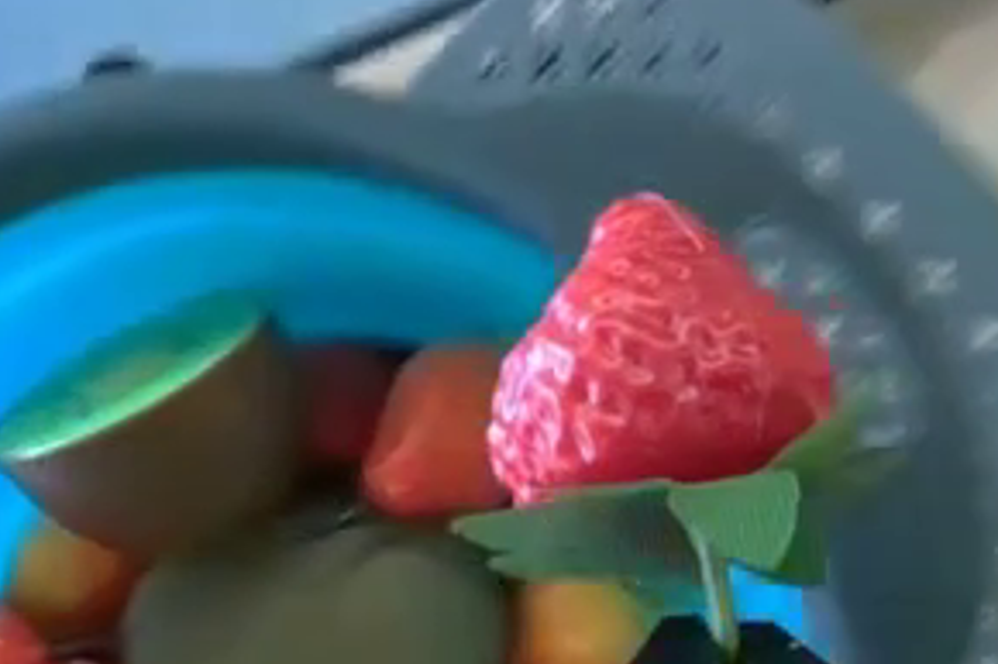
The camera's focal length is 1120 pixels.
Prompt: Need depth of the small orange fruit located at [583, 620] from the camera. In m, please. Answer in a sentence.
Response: From the viewpoint of this photo, the small orange fruit located at [583, 620] is 0.204 m away.

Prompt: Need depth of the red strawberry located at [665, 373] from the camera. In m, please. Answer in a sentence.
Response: From the viewpoint of this photo, the red strawberry located at [665, 373] is 0.095 m away.

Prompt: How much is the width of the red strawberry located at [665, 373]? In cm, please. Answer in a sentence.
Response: The estimated width of the red strawberry located at [665, 373] is 3.0 cm.

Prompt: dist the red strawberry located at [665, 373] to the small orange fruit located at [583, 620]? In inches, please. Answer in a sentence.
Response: The 3D distance between the red strawberry located at [665, 373] and the small orange fruit located at [583, 620] comes to 4.5 in.

